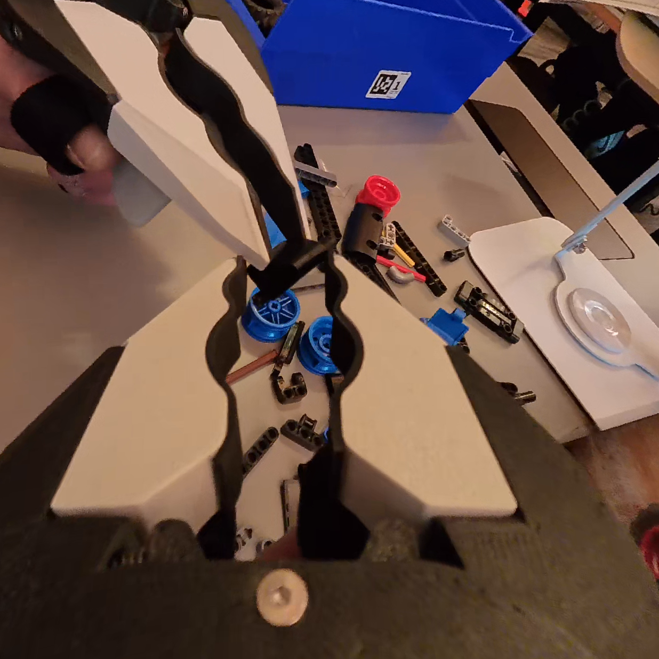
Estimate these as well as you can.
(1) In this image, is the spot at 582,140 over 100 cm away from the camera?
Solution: yep
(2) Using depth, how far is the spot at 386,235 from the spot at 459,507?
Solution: Looks like 29.0 cm.
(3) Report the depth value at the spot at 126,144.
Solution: 12.3 cm.
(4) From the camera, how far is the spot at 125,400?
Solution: 7.7 cm, roughly.
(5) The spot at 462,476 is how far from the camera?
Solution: Roughly 7.1 cm from the viewpoint.
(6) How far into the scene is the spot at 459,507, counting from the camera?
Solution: 6.7 cm from the camera.
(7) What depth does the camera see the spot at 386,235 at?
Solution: Looks like 33.8 cm.
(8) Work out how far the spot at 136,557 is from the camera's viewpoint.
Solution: It's about 6.3 cm away.
